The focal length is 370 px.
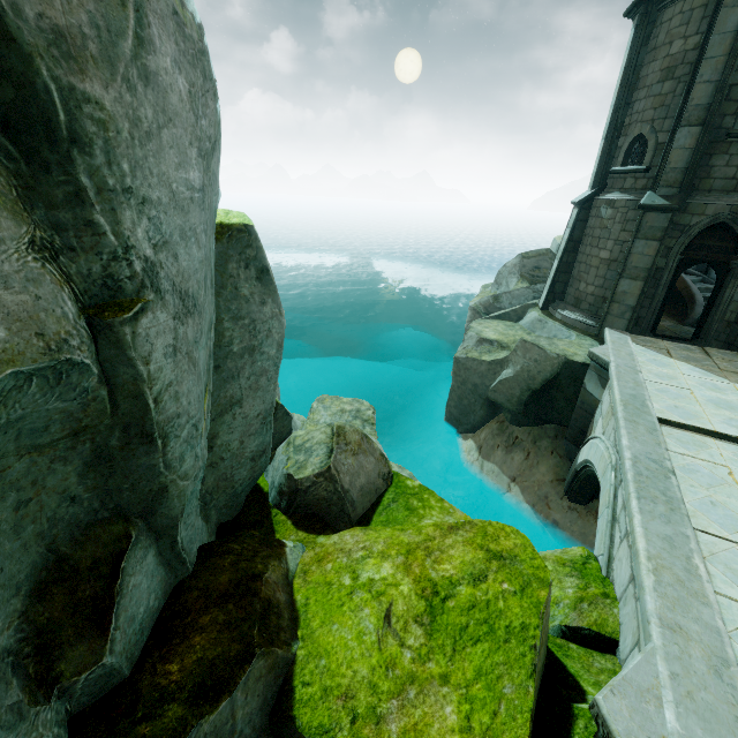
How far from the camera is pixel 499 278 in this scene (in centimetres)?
2003

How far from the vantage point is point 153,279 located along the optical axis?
2.61 m

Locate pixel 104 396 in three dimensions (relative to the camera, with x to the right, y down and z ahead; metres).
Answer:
(-1.77, 0.18, 2.46)

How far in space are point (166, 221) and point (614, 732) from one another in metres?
5.22

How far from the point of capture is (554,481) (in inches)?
466

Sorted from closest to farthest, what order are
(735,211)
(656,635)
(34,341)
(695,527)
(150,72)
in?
(34,341)
(150,72)
(656,635)
(695,527)
(735,211)

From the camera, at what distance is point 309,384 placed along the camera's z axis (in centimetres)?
2128

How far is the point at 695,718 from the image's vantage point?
2.98 metres

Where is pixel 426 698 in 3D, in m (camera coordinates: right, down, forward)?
(0.54, 3.12, 3.50)

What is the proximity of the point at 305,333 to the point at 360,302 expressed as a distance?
29776 mm

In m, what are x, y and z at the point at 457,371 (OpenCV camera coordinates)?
(3.64, 0.12, 15.23)

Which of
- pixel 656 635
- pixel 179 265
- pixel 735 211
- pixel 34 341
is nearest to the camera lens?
pixel 34 341

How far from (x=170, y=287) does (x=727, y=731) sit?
5.58 metres

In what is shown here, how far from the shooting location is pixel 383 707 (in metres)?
3.37

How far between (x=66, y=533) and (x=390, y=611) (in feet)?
10.1

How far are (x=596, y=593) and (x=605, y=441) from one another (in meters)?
3.66

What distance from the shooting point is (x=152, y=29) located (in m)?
2.29

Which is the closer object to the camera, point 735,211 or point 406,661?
point 406,661

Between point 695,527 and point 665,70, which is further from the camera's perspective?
point 665,70

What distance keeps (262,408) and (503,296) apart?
51.7 feet

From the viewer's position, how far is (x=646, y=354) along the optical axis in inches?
420

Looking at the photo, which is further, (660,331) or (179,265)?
(660,331)

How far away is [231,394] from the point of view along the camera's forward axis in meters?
4.84
